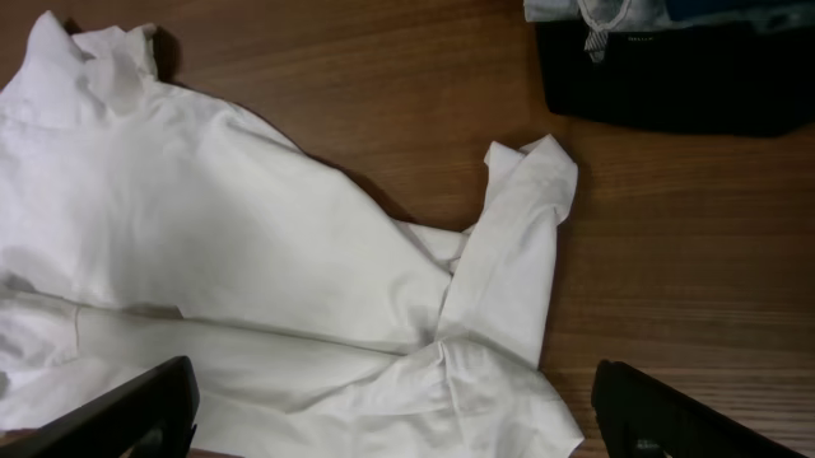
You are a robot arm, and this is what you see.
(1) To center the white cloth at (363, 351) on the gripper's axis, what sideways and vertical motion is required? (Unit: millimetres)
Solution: 33 millimetres left, 154 millimetres down.
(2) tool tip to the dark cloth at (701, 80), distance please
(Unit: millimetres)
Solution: About 286 millimetres.
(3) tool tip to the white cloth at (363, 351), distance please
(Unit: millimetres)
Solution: About 242 millimetres.
